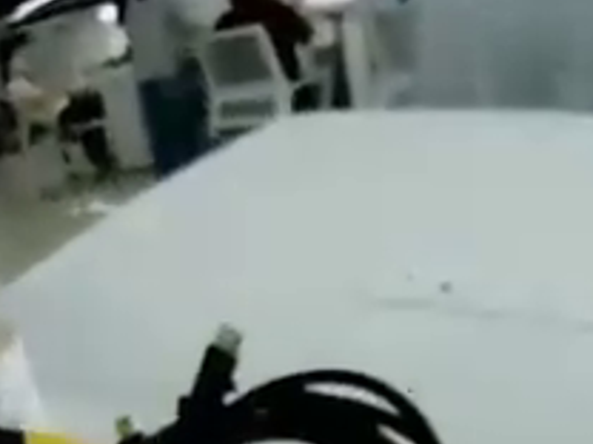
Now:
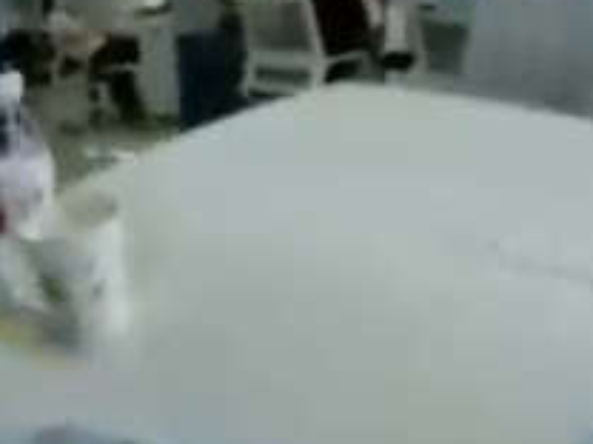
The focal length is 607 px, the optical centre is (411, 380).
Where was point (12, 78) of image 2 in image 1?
out of view
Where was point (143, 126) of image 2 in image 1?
[117, 181]
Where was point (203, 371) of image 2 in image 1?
out of view
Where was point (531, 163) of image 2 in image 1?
[488, 177]
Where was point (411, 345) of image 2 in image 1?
hidden
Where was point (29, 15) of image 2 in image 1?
out of view
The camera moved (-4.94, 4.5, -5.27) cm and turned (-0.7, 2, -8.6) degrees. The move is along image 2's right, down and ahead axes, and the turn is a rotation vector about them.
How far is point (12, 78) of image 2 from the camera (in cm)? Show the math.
Same point in image 1: out of view, so can't triangulate
Depth by eye ≈ 31.0 cm
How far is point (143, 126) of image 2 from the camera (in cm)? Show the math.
Same point in image 1: (117, 181)
Lens distortion: too large to triangulate
Depth by eye ≈ 364.0 cm
